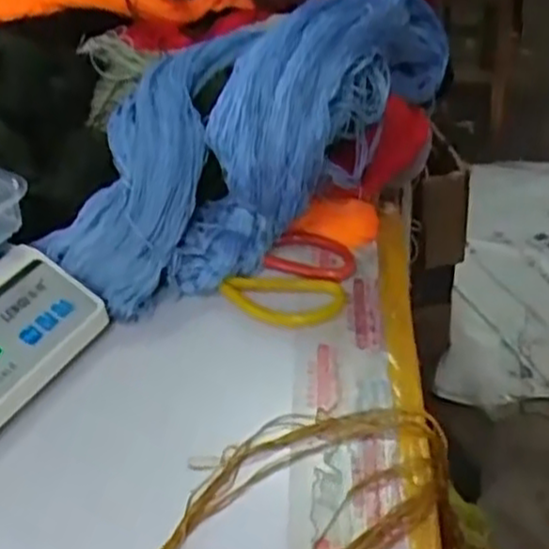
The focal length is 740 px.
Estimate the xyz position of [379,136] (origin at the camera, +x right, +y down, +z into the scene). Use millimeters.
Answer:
(85, -112, 603)

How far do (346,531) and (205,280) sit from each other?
237 millimetres

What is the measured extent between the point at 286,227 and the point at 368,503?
244 millimetres

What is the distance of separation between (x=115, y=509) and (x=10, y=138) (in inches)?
11.99

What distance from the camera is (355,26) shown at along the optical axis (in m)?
0.555

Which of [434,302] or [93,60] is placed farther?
[434,302]

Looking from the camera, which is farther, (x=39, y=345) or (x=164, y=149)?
(x=164, y=149)

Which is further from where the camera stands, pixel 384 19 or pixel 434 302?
pixel 434 302

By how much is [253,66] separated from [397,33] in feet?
0.448

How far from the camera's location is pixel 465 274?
1.491m

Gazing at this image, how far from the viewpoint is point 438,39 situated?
66.5 centimetres

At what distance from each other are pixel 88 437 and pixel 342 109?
309mm

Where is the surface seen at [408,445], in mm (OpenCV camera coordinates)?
(86, 109, 480)

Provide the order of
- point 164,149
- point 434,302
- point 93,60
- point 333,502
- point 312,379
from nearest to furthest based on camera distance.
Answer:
point 333,502 < point 312,379 < point 164,149 < point 93,60 < point 434,302

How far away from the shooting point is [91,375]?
1.814 ft

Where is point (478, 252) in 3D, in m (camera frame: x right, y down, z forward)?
(0.420, -0.046, 1.545)

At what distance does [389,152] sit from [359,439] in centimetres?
26.8

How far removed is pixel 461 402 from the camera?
4.097ft

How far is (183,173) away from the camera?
581 millimetres

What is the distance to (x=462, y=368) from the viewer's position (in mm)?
1283

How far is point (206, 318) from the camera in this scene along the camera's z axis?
0.588 meters

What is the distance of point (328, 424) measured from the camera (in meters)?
0.494

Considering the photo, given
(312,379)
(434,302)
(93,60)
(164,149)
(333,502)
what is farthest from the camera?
(434,302)
